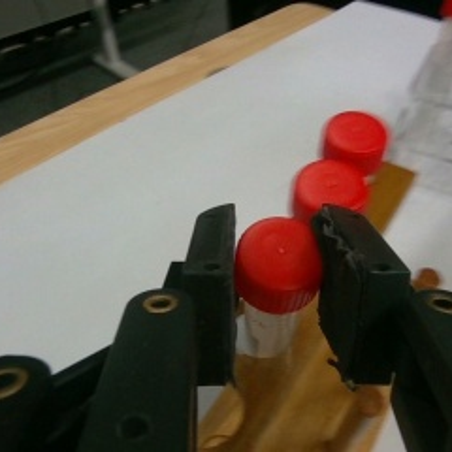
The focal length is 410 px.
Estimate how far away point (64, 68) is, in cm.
177.2
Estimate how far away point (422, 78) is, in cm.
26.3
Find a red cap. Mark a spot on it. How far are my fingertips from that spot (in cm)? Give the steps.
Where the fingertips would meet: at (274, 253), depth ≈ 11.4 cm
Red cap: at (279, 264), depth ≈ 8.6 cm
Ahead = object depth − fingertip depth = 8.6 − 11.4 = -2.8 cm
Right of the fingertips ≈ -0.1 cm
Down from the fingertips ≈ 0.0 cm
Distance = √(ahead² + right² + down²) = √((-2.8)² + (-0.1)² + 0.0²) = 2.8 cm
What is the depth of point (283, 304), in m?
0.086
